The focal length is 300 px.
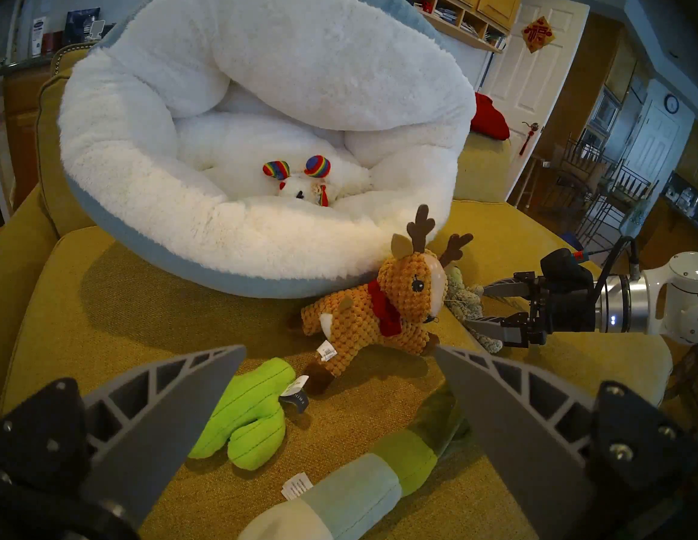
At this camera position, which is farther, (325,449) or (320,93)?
(320,93)

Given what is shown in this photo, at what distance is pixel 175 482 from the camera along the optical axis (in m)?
0.177

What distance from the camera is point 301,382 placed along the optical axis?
23.5 cm

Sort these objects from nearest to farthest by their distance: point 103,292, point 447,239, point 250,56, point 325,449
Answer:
point 325,449
point 250,56
point 103,292
point 447,239

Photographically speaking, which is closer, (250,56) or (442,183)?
(250,56)

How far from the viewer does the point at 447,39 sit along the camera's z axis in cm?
206.1

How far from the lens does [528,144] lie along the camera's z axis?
2.290 m

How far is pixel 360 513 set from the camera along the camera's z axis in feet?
0.527

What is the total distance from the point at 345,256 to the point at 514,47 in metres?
2.974

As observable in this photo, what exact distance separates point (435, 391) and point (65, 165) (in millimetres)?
404

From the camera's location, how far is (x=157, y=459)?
64 mm

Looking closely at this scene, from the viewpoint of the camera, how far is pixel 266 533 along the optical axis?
5.52 inches

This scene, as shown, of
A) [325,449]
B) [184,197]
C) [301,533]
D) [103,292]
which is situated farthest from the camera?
[103,292]

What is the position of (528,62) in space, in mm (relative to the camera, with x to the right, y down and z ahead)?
(1479, -1697, 2071)

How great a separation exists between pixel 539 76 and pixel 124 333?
297.7cm

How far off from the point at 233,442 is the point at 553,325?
0.384 m

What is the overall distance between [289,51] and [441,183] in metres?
0.256

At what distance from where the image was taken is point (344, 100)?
0.339 m

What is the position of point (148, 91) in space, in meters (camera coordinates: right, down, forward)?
(-0.222, -0.199, 0.278)

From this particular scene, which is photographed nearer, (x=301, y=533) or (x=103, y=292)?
(x=301, y=533)

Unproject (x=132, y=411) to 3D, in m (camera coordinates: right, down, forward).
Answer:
(-0.057, 0.038, 0.067)

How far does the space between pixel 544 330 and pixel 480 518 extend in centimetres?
24.0

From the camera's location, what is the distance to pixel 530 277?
1.445 feet
